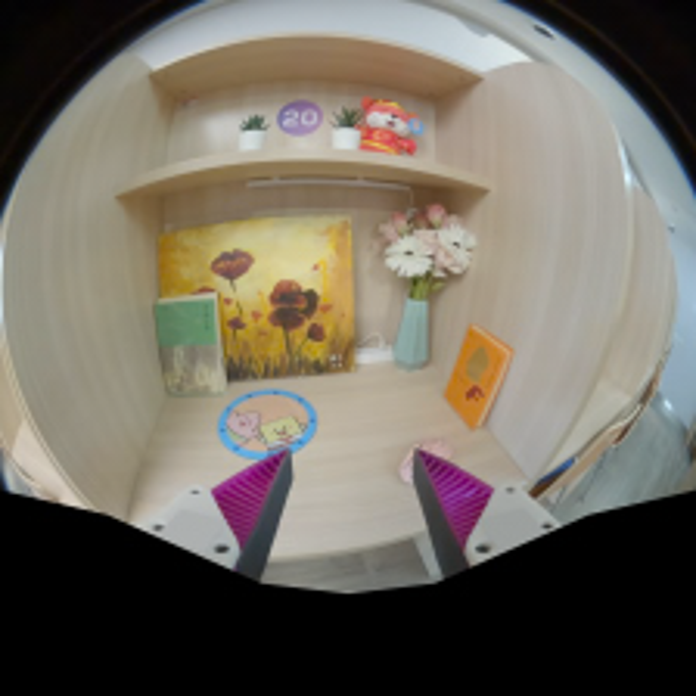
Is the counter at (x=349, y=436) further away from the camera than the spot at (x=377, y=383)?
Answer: no
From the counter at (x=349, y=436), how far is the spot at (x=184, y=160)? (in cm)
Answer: 78.0 centimeters
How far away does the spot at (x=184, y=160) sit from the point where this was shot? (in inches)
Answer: 18.3 inches
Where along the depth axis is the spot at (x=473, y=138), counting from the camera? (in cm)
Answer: 41.8 centimeters
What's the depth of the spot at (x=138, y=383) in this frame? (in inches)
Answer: 17.4 inches
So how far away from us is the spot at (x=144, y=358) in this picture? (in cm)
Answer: 48.2 centimeters
